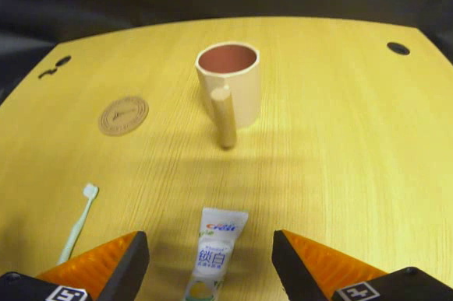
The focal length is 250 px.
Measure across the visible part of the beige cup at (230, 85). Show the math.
True size ≈ 6.8 cm
Endpoints: (201, 85), (260, 85)
Size in pixels = 260 - 201 = 59 px
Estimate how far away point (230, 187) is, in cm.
27.3
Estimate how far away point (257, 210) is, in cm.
24.8
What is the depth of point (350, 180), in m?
0.244
